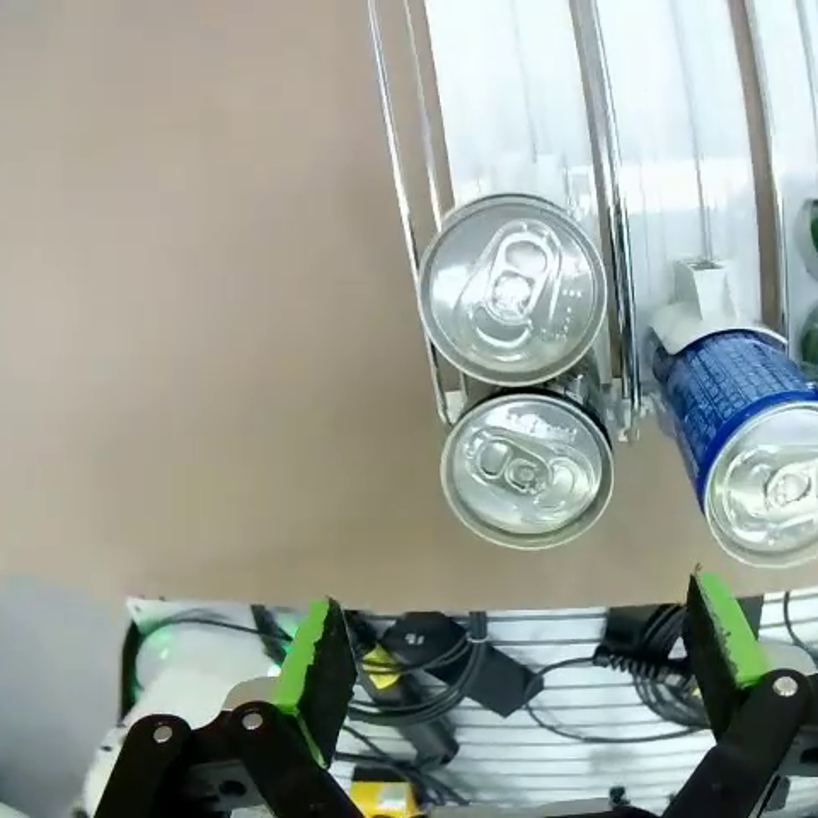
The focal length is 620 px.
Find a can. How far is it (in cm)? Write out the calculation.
Position in the image: (512, 273)
Opposite edges: (512, 195), (512, 385)
Span in the image = 385 - 195 = 190 px
Real span: about 5.3 cm
Distance = focal length * real span / span in the image = 620 * 5.3 / 190 = 17.3 cm
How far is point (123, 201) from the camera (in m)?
0.296
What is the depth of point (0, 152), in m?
0.292
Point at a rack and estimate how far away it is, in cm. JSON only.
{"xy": [602, 106], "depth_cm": 24.6}
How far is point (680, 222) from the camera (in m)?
0.258
